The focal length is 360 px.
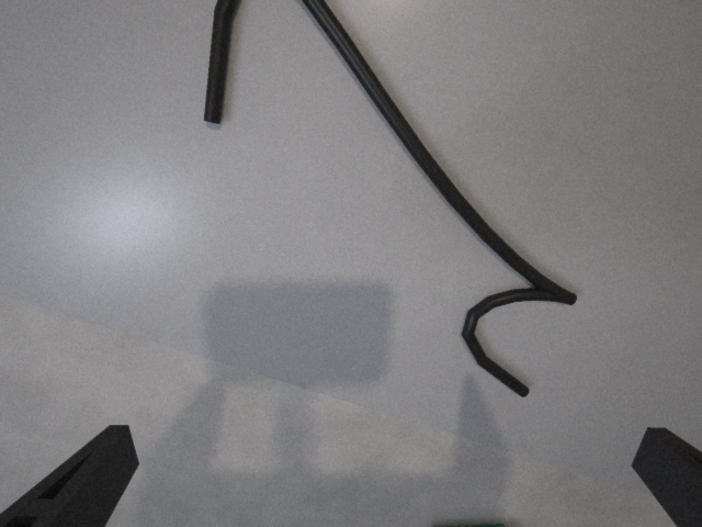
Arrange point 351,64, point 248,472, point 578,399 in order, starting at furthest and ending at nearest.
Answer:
1. point 248,472
2. point 578,399
3. point 351,64

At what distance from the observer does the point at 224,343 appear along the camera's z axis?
0.626 feet

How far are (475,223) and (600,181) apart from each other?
0.058 m

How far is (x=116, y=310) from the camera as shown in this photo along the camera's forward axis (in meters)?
0.183

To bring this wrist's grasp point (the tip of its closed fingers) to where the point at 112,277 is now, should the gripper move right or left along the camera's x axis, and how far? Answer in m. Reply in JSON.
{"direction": "left", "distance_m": 0.125}

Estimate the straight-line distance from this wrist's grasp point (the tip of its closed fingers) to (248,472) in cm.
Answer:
19.0

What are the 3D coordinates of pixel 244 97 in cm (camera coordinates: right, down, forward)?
(-4.3, -6.8, 14.7)

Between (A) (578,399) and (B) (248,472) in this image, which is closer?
(A) (578,399)

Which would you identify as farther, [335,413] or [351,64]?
[335,413]

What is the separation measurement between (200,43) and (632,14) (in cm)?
16.5

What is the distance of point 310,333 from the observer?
188mm

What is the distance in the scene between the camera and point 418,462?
0.734 feet

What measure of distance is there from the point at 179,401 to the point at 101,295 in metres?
0.072

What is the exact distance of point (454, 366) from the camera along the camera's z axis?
0.644ft

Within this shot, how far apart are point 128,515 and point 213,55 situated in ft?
0.934

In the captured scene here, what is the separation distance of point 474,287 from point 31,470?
0.950 ft

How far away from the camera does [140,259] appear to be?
6.82 inches

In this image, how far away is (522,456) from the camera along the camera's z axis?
22.2 centimetres

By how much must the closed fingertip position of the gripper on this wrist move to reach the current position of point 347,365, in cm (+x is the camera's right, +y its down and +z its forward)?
(-1.0, 1.6, 11.8)

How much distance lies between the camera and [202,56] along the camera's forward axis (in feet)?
0.465

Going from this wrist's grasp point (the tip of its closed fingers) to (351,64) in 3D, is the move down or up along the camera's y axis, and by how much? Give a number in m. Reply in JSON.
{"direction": "up", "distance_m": 0.115}

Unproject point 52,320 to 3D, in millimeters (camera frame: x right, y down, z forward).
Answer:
(-154, 29, 186)

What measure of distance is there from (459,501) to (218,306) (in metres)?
0.199

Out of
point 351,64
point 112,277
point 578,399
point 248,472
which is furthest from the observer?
point 248,472

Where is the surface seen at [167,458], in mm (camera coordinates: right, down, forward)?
(-113, 120, 222)

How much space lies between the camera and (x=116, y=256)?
0.173 m
